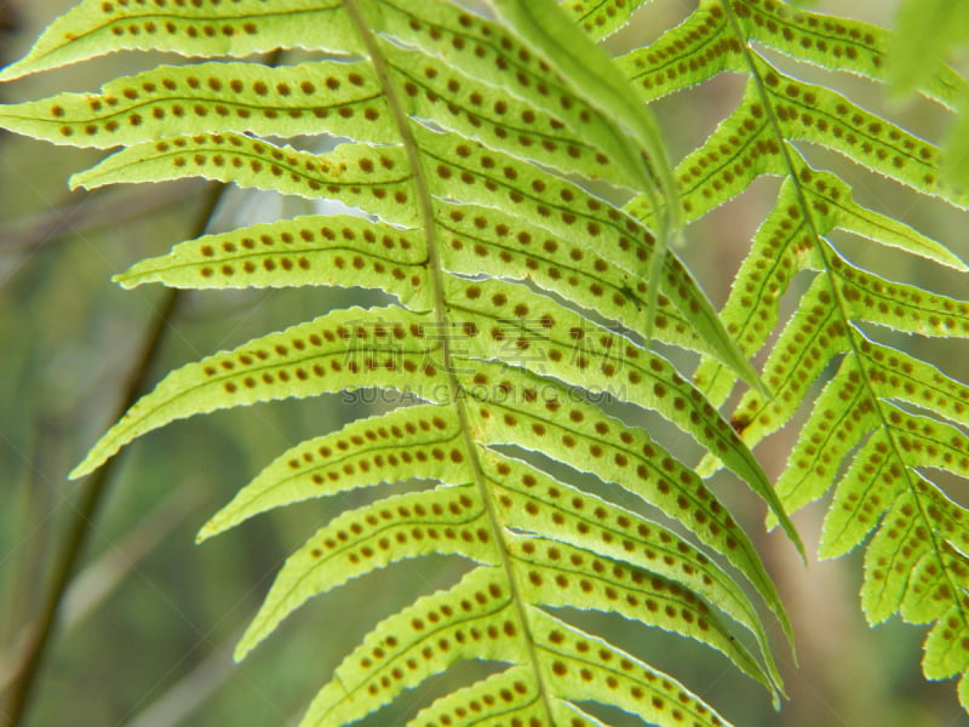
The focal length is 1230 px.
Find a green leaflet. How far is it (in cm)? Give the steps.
Pixel: (288, 370)
Edge pixels: (70, 475), (437, 341)
Span in pixels = √((437 - 70)² + (475 - 341)²) = 391 px
Physical span ≈ 5.8 cm
Distance = focal length · physical span / span in pixels = 1230 · 5.8 / 391 = 18.2 cm
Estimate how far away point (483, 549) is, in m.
0.184
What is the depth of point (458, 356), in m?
0.186
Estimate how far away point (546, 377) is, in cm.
18.9
